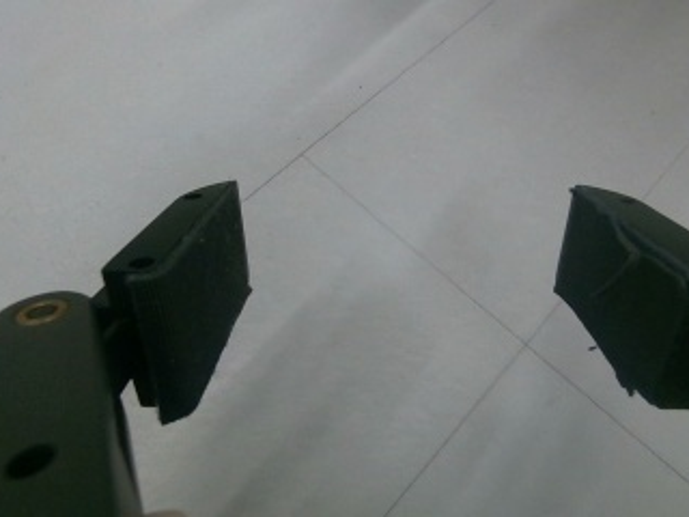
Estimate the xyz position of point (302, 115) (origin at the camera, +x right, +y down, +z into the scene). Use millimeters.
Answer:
(-14, -49, 162)

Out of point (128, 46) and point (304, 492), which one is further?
point (128, 46)

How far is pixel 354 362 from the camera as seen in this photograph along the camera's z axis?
0.127m

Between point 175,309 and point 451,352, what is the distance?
0.076 m

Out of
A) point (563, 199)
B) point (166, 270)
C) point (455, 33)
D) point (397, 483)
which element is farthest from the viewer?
point (455, 33)

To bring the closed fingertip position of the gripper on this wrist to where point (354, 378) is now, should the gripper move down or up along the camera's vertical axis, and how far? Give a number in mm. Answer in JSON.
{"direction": "down", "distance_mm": 37}

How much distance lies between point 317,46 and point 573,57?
9.5cm

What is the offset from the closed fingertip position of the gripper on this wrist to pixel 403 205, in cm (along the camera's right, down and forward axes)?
(0.7, -1.2, 3.9)

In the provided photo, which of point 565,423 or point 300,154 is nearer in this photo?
point 565,423

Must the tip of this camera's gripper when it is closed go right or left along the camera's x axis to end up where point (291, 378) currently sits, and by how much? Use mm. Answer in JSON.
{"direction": "left", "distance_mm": 25}

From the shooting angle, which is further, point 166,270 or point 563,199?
point 563,199

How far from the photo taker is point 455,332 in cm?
12.9

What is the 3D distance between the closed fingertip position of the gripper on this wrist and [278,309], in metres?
0.044

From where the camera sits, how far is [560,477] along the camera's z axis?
0.113m

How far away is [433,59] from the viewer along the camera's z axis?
0.558 feet

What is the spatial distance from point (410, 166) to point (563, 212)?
0.050 meters

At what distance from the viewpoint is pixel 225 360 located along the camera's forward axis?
12.9cm

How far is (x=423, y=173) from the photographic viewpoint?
15.1cm

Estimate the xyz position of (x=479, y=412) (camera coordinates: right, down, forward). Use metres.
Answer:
(0.035, 0.040, 0.120)

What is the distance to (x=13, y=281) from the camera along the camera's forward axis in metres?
0.141

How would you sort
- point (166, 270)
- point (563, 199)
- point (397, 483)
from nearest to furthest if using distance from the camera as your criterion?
point (166, 270) < point (397, 483) < point (563, 199)

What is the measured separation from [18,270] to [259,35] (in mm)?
114

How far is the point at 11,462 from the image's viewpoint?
0.171ft

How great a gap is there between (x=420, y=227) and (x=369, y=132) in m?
0.039

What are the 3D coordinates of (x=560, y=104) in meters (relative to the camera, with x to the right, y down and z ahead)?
(0.076, -0.054, 0.159)

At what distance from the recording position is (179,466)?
0.118m
